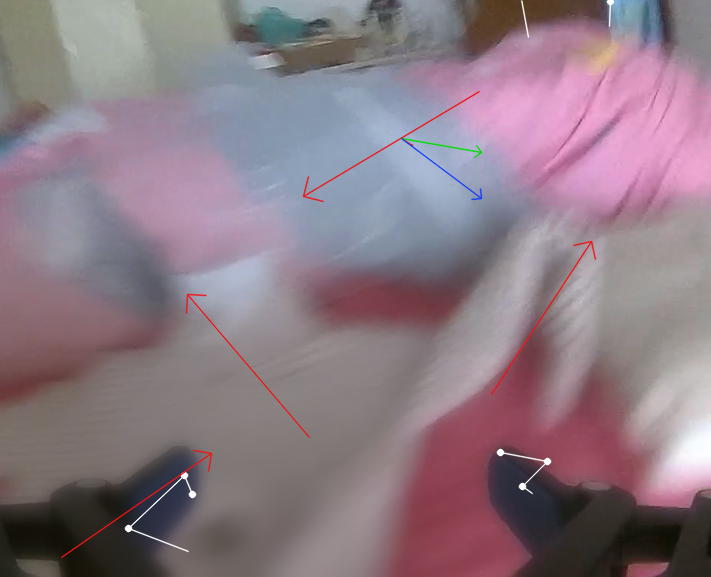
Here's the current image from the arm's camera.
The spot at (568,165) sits 56.6 centimeters from the camera.
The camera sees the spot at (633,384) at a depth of 34.9 centimeters.
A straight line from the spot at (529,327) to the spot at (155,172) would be 43.9 centimeters long.
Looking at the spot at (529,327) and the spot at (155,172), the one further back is the spot at (155,172).
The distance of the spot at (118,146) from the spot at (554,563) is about 68.0 centimeters.
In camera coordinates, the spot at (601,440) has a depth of 37.6 centimeters.
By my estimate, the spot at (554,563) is 6.6 centimeters from the camera.
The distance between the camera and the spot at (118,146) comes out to 62.4 centimeters.
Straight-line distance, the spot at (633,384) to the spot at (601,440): 5.5 centimeters.
